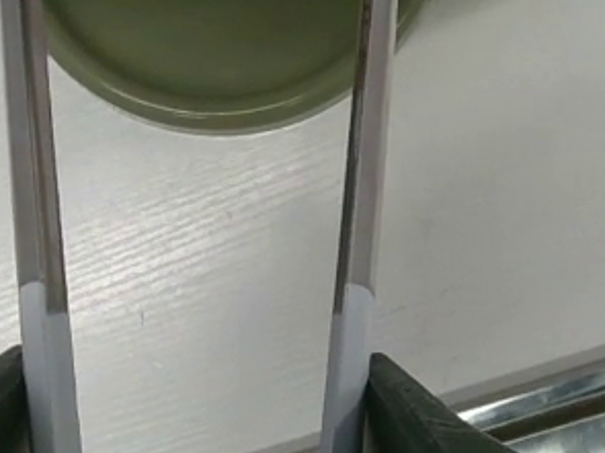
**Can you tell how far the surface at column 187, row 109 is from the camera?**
Its depth is about 0.326 m.

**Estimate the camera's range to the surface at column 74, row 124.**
The depth is 0.336 m.

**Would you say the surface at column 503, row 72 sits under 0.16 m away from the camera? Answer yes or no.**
no

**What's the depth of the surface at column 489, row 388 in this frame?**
About 0.335 m from the camera.

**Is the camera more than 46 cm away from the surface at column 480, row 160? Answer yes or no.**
no

